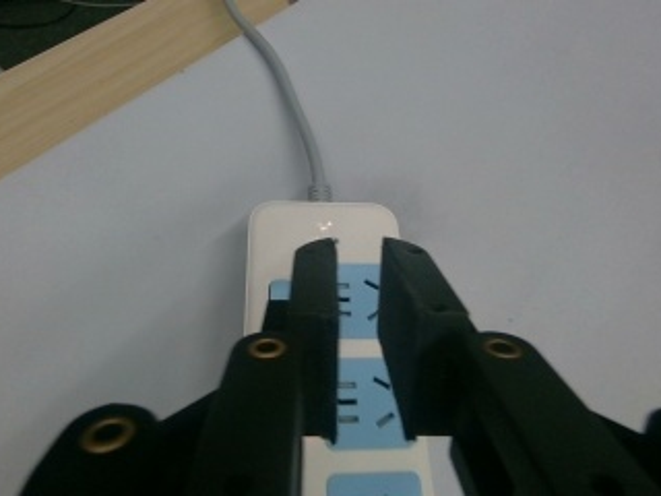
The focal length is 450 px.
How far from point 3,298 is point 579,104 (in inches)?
14.27

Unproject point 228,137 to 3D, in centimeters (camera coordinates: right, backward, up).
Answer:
(-6.0, -26.2, 6.5)

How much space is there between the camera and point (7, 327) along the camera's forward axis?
0.198 metres

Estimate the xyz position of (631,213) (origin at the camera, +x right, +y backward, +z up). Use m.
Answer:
(0.179, -0.272, 0.020)

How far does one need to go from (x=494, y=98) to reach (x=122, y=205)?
0.802ft

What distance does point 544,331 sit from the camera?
0.230 meters

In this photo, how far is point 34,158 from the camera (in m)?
0.239

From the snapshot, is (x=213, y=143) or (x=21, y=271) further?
(x=213, y=143)

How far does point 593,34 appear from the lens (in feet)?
1.138

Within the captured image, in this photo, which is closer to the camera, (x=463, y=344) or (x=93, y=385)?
(x=463, y=344)

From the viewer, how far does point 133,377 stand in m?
0.196

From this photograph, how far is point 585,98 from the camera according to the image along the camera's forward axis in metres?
0.315

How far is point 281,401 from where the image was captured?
0.060 m

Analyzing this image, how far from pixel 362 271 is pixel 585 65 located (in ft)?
0.847

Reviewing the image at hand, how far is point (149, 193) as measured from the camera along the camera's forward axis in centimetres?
23.8

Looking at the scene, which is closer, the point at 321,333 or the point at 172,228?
the point at 321,333

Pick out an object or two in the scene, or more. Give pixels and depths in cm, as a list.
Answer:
- power strip [323, 222]: 21.0 cm
